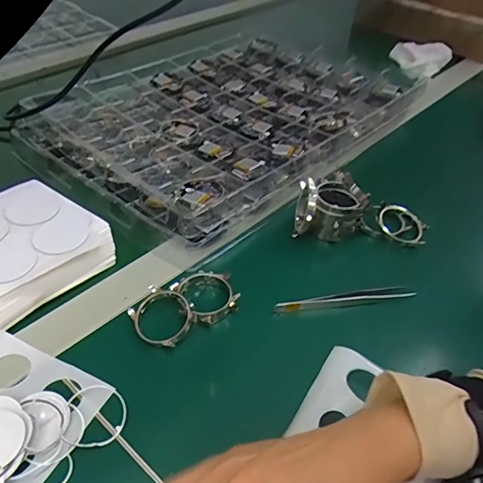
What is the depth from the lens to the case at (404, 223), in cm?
44.7
